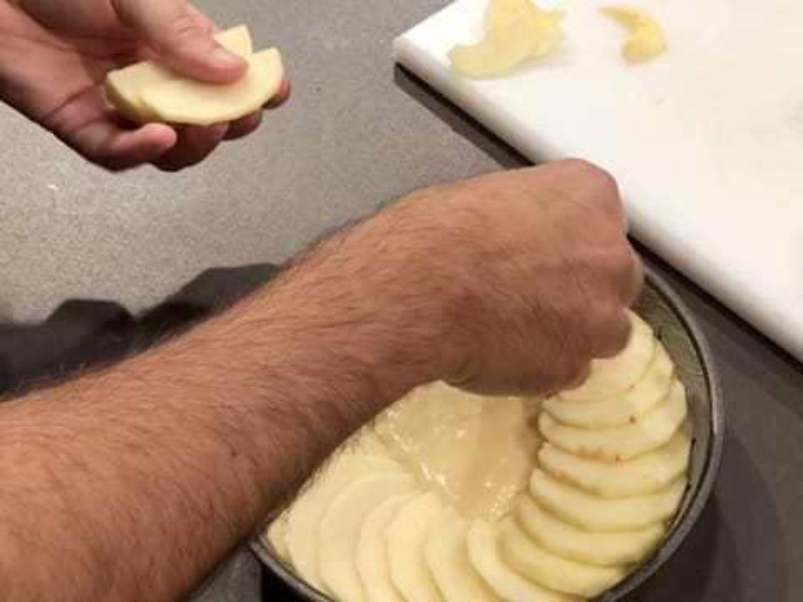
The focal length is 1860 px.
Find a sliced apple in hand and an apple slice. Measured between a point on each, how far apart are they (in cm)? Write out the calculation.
Sliced apple in hand: pixel (158, 72), depth: about 85.6 cm
Apple slice: pixel (604, 507), depth: about 78.0 cm
Offset across the image: about 27.5 cm
Depth offset = 85.6 - 78.0 = 7.6 cm
Distance = sqrt(offset across the image^2 + depth offset^2) = sqrt(27.5^2 + 7.6^2) = 28.5 cm
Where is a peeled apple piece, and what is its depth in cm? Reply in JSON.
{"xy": [621, 472], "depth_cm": 78.9}
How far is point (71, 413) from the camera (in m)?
0.680
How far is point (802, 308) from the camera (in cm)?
89.3
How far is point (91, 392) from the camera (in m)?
0.691
